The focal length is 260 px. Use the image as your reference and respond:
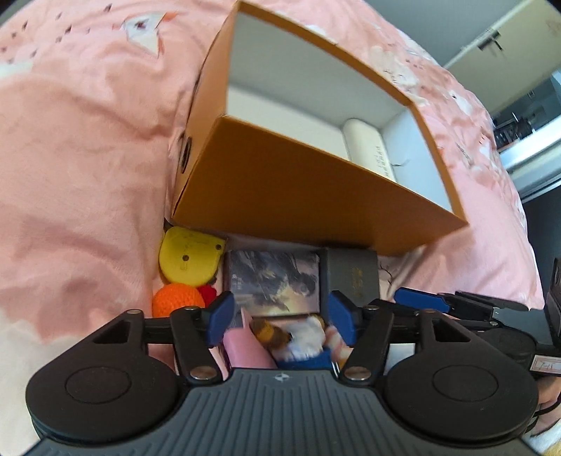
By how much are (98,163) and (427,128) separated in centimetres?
39.1

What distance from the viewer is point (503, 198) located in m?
0.560

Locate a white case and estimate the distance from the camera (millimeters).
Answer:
(368, 147), 354 millimeters

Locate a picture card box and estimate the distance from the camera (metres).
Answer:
[274,281], 0.228 metres

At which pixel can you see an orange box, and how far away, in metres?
(316, 189), 0.171 metres

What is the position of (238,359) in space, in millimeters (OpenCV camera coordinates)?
(-28, 84, 159)

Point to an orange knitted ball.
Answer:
(177, 300)

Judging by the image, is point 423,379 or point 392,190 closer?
point 423,379

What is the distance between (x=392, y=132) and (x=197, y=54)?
0.308m

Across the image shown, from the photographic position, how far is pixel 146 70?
19.6 centimetres

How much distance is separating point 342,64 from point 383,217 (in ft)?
0.686

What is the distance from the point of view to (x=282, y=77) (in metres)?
0.295

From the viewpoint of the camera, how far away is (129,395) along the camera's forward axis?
0.150 feet

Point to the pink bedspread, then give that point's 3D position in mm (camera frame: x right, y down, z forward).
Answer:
(88,158), at (-131, -51, 136)

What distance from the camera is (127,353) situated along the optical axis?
6.0 centimetres

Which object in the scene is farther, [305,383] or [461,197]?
[461,197]

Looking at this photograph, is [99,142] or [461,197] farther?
[461,197]

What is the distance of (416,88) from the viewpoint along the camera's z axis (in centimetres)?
55.9

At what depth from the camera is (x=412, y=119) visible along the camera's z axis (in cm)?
33.4

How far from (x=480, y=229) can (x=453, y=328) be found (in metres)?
0.315

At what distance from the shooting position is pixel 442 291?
296mm

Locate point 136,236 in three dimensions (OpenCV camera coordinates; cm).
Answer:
(-10.3, 0.2, 16.6)

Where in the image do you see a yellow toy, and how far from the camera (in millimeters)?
[188,260], 204 millimeters
